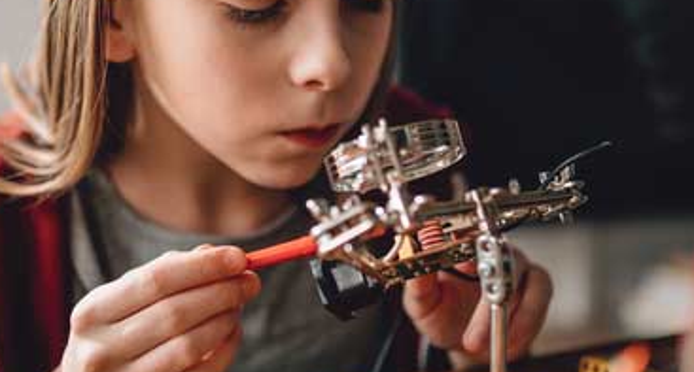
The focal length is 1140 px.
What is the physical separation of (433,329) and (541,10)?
2.17 m

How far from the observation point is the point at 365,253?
65 centimetres

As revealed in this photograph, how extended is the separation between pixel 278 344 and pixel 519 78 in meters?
1.95

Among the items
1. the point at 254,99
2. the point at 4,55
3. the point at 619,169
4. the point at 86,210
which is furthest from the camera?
the point at 619,169

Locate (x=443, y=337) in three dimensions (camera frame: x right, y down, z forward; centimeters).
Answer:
(8, 12, 94)

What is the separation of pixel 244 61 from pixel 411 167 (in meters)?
0.25

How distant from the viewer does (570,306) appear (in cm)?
339

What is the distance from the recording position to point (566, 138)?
9.72ft

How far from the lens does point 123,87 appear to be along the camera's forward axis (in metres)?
1.07

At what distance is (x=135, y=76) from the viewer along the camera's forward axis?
1.06 meters

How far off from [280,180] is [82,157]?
0.61ft

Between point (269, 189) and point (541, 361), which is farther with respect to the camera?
point (269, 189)

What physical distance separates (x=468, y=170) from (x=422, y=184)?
146 mm

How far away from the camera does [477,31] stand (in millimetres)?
2922

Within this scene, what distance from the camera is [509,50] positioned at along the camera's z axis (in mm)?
2930

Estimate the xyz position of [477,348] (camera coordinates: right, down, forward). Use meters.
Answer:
(0.10, 0.13, 0.90)

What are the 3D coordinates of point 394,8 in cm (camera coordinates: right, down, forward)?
(4, -16, 100)

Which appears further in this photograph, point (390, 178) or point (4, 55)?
point (4, 55)

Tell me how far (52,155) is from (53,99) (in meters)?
0.05

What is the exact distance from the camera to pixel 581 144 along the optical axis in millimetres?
2917

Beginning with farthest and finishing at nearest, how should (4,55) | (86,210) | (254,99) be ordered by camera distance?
(4,55)
(86,210)
(254,99)

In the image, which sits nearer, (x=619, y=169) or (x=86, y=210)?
(x=86, y=210)

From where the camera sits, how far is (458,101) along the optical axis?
2.89 meters
